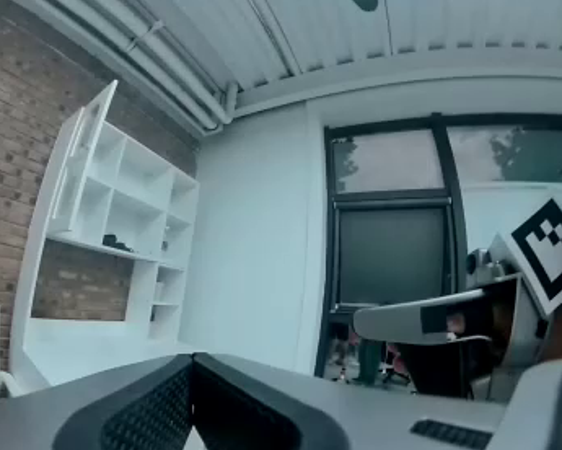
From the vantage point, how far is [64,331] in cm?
87.4

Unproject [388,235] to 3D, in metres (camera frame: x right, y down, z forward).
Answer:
(0.819, 0.075, 1.938)

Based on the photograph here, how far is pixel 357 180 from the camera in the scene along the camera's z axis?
81.56 inches

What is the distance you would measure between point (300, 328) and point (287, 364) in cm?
25.0

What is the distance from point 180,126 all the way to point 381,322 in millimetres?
2342

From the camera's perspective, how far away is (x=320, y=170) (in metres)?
1.902

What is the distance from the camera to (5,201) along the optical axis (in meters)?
0.678

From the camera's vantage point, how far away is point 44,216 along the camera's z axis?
71.8 centimetres

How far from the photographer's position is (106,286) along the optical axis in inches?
49.32

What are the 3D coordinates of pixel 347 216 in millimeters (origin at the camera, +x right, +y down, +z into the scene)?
(532, -71, 2051)

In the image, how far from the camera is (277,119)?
216.8 cm

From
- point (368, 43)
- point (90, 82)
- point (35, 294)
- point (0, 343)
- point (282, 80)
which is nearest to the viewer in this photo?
point (0, 343)

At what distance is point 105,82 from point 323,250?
1914 millimetres

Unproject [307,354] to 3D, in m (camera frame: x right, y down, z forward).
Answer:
(0.206, 0.826, 1.538)

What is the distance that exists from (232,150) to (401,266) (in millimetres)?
1675

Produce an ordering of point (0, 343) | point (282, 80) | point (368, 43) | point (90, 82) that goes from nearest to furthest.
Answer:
point (0, 343) < point (90, 82) < point (368, 43) < point (282, 80)

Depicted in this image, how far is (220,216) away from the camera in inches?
78.72

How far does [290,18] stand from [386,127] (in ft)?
3.793

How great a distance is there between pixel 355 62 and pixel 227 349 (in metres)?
2.453

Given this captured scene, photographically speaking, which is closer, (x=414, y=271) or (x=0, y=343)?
(x=0, y=343)

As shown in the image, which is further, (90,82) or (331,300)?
(331,300)

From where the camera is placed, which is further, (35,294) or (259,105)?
(259,105)

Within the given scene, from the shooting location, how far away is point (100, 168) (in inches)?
44.27
